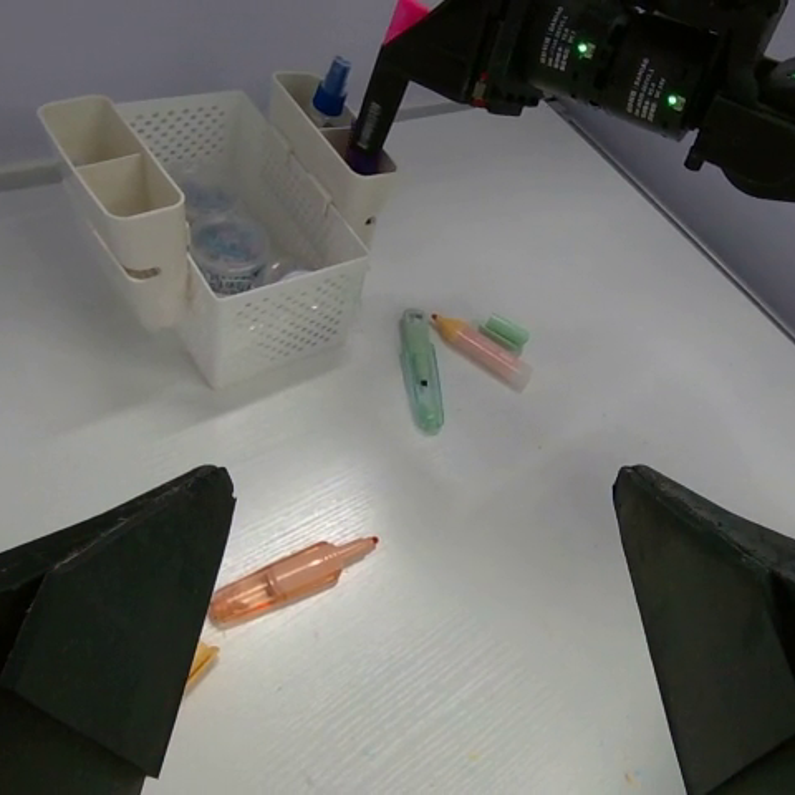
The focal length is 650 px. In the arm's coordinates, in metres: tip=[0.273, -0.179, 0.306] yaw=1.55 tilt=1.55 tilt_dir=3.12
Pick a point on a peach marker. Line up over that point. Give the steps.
Peach marker: pixel (307, 572)
Going straight down, the gripper lands at: (295, 730)
Gap right in the picture ≈ -0.007 m
Gap up in the picture ≈ 0.089 m
Picture right, in the arm's axes = (cos(yaw), sin(yaw)) = (cos(1.55), sin(1.55)) = (0.021, 1.000)
Picture up, in the arm's axes = (-sin(yaw), cos(yaw)) = (-1.000, 0.021)
Move = gap right · picture right + gap up · picture up = -0.007 · (0.021, 1.000) + 0.089 · (-1.000, 0.021) = (-0.089, -0.005) m
New position = tip + move = (0.273, -0.179) + (-0.089, -0.005) = (0.184, -0.184) m
Distance to move = √((-0.089)² + (-0.005)²) = 0.089 m
Lined up to begin with (within 0.02 m)? 0.089 ≥ 0.02, so no
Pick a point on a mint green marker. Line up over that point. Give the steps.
Mint green marker: pixel (418, 351)
Going straight down, the gripper lands at: (295, 730)
Gap right in the picture ≈ 0.060 m
Gap up in the picture ≈ 0.290 m
Picture right, in the arm's axes = (cos(yaw), sin(yaw)) = (cos(1.55), sin(1.55)) = (0.021, 1.000)
Picture up, in the arm's axes = (-sin(yaw), cos(yaw)) = (-1.000, 0.021)
Move = gap right · picture right + gap up · picture up = 0.060 · (0.021, 1.000) + 0.290 · (-1.000, 0.021) = (-0.289, 0.066) m
New position = tip + move = (0.273, -0.179) + (-0.289, 0.066) = (-0.016, -0.113) m
Distance to move = √((-0.289)² + 0.066²) = 0.296 m
Lined up to begin with (within 0.02 m)? 0.296 ≥ 0.02, so no
